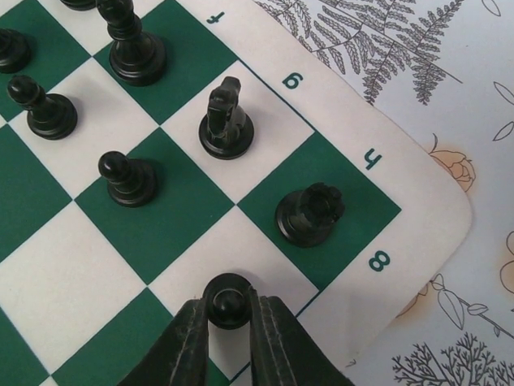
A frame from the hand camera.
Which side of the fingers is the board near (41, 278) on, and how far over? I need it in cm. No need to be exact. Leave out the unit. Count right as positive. -6
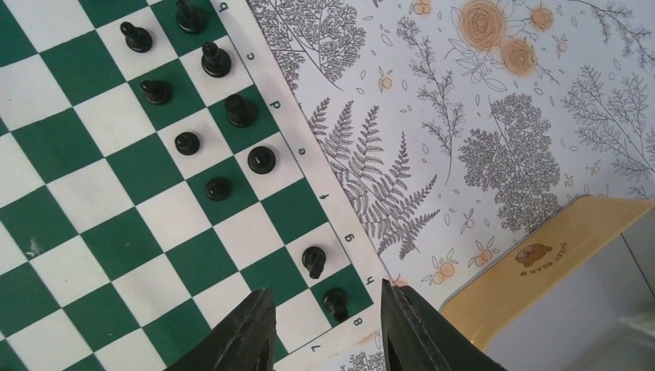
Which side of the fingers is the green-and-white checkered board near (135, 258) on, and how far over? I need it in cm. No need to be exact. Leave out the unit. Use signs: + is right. -14
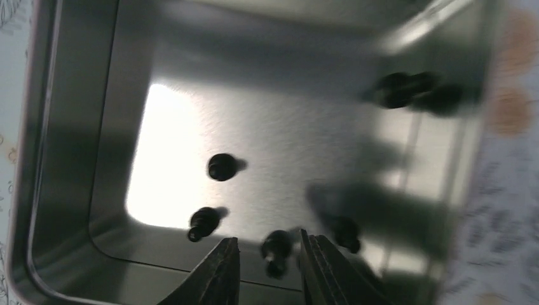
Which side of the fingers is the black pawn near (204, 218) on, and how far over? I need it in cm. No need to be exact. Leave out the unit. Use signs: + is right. -4
